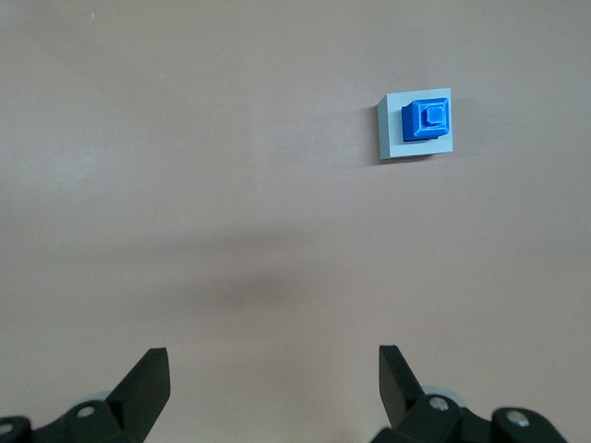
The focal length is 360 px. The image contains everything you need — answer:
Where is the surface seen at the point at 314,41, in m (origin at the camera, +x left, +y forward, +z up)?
(-0.024, 0.577, 0.294)

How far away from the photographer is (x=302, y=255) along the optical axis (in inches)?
24.53

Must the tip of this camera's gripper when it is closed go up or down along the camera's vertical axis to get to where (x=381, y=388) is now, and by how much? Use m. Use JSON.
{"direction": "down", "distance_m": 0.019}

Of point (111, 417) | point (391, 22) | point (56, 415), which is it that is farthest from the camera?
point (56, 415)

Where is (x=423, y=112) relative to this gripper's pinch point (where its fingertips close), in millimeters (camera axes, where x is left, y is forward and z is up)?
(-169, 302, 195)

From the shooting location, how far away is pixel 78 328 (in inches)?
25.94

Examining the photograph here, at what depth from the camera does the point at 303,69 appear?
0.584 meters

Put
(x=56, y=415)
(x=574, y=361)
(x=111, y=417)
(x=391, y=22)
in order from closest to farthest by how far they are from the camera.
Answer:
(x=111, y=417) < (x=391, y=22) < (x=574, y=361) < (x=56, y=415)

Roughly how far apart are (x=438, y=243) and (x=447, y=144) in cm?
18.0

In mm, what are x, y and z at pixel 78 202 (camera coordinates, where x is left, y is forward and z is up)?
(392, 627, 35)

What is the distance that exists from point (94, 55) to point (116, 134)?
133 mm

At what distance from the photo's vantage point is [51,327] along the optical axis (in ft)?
2.168

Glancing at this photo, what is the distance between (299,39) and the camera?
0.578 meters

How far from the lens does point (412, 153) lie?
51.8 centimetres

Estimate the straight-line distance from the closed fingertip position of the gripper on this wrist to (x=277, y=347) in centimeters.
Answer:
52.3

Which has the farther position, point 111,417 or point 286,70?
point 286,70

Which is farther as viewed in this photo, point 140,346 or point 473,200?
point 140,346

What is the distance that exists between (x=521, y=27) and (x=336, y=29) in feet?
0.964

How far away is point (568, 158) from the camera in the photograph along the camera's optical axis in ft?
1.918

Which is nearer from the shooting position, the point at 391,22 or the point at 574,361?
the point at 391,22

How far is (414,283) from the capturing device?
2.039ft

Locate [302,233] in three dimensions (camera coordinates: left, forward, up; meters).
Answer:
(-0.005, 0.619, -0.019)

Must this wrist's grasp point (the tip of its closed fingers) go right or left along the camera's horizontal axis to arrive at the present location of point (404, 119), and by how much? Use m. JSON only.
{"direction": "right", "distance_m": 0.158}

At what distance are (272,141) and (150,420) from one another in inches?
20.52

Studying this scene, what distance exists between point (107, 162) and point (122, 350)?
0.346 meters

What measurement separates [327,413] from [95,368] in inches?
17.57

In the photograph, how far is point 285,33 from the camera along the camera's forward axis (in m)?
0.577
